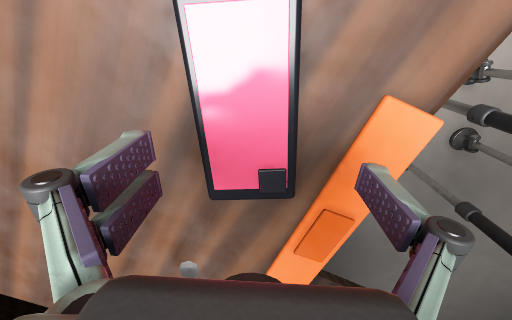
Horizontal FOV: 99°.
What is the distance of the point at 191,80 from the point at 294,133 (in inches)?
3.10

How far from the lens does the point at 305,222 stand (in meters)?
0.20

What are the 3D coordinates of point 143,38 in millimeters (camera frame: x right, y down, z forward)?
(-73, -78, 142)

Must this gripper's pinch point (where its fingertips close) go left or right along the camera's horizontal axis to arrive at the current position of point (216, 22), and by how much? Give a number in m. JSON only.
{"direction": "left", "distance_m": 0.024}

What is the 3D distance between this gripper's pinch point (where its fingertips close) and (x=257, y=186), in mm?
48

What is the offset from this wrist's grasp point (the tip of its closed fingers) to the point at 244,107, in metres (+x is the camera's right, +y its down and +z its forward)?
(-0.009, -0.042, 0.016)

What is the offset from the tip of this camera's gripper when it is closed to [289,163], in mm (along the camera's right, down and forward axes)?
(25, -3, 37)

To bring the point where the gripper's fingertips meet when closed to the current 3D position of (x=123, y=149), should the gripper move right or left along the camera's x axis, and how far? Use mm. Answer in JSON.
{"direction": "left", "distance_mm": 61}

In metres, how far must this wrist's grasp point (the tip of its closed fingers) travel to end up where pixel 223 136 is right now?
0.04

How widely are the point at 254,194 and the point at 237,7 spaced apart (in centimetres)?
13.0

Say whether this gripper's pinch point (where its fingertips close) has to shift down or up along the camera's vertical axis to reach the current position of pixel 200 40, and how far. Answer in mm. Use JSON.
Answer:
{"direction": "up", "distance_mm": 78}

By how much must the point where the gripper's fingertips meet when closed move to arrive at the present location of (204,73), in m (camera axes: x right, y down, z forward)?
(-0.034, -0.061, 0.007)

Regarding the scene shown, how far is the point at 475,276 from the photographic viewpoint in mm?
1291

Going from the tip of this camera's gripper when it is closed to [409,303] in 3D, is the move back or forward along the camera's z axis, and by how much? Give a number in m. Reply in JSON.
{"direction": "back", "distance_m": 0.075}

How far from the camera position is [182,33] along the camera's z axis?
132 mm

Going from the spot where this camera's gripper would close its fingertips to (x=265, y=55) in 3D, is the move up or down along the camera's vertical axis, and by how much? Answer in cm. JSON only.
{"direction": "up", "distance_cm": 7.0}

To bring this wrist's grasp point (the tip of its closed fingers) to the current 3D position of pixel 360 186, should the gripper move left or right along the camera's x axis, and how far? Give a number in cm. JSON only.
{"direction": "right", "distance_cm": 6.0}

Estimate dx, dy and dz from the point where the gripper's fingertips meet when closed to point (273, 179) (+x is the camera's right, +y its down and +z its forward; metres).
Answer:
(0.013, 0.009, 0.038)

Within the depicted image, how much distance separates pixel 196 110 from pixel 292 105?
66 millimetres

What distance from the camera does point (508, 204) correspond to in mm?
1051
